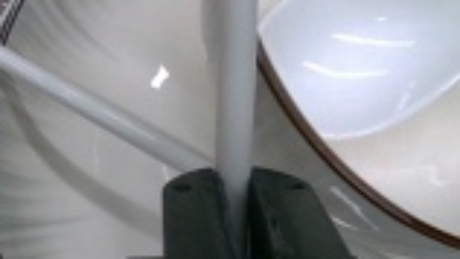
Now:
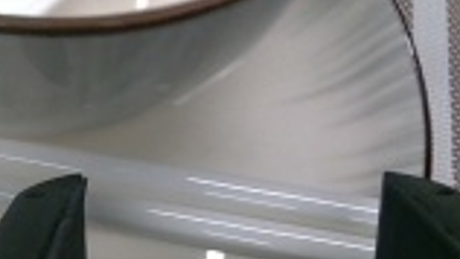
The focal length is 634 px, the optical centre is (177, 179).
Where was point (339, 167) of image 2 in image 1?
out of view
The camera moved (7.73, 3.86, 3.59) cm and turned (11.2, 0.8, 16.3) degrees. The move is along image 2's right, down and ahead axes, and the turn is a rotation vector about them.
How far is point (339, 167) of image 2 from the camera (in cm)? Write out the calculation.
Same point in image 1: out of view, so can't triangulate
Depth ≈ 14.7 cm
